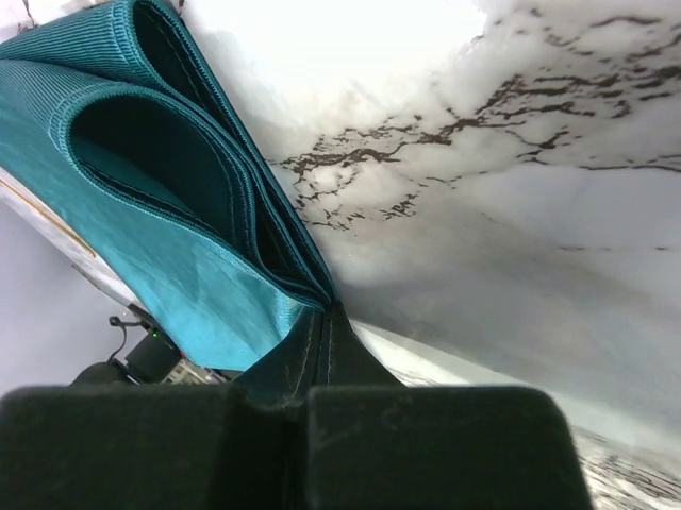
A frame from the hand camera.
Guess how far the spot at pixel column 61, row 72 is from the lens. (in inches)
4.0

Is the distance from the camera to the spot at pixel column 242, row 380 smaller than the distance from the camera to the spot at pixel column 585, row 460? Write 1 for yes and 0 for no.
1

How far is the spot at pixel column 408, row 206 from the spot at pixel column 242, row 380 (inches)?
1.9

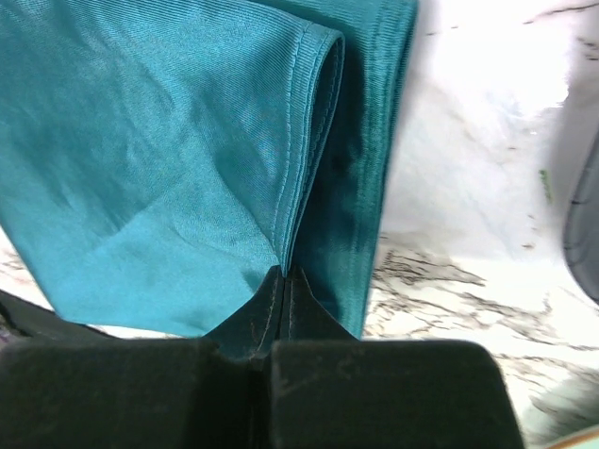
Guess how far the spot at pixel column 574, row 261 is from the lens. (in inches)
4.0

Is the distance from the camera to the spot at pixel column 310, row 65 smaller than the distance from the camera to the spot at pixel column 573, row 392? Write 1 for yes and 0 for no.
1

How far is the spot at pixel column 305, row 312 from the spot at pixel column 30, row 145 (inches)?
7.8

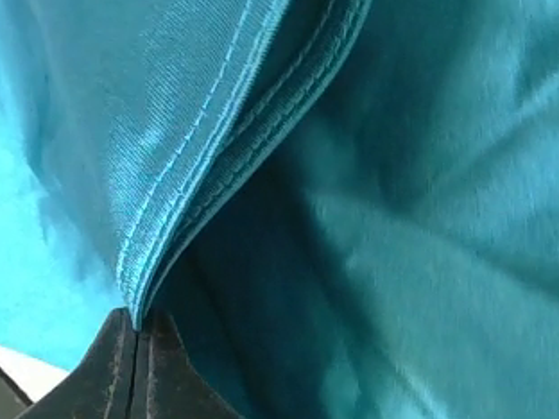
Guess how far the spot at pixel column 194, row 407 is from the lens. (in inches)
3.6

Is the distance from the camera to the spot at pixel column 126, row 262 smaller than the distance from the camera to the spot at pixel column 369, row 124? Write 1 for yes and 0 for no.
1

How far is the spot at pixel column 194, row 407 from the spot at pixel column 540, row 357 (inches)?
3.7

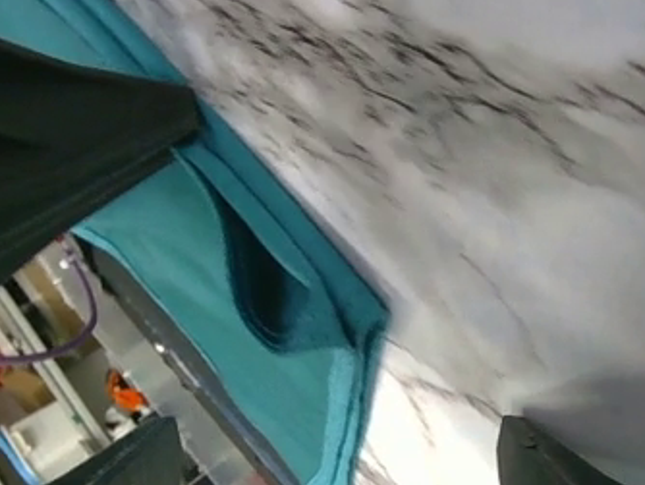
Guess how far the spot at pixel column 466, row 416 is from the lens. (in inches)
6.4

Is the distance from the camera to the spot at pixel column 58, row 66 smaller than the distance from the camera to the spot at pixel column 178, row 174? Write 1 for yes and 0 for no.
1

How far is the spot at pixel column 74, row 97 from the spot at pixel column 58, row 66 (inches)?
0.3

